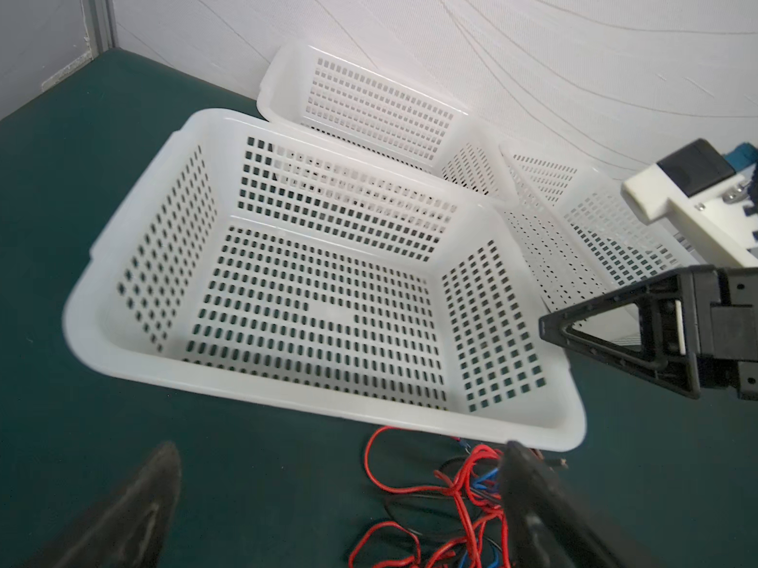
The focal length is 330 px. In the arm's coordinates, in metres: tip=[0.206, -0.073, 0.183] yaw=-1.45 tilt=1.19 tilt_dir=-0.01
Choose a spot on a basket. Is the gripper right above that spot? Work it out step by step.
Basket: at (314, 270)
Going straight down, the gripper lands at: (250, 530)
Gap right in the picture ≈ 0.035 m
Gap up in the picture ≈ 0.226 m
Picture right, in the arm's axes = (cos(yaw), sin(yaw)) = (cos(-1.45), sin(-1.45)) = (0.121, -0.993)
Picture up, in the arm's axes = (-sin(yaw), cos(yaw)) = (0.993, 0.121)
Move = gap right * picture right + gap up * picture up = 0.035 * (0.121, -0.993) + 0.226 * (0.993, 0.121) = (0.229, -0.007) m
New position = tip + move = (0.206, -0.073) + (0.229, -0.007) = (0.435, -0.080) m
Length of the move = sqrt(0.229^2 + (-0.007)^2) = 0.229 m
Lined up (within 0.02 m)? 0.229 >= 0.02, so no
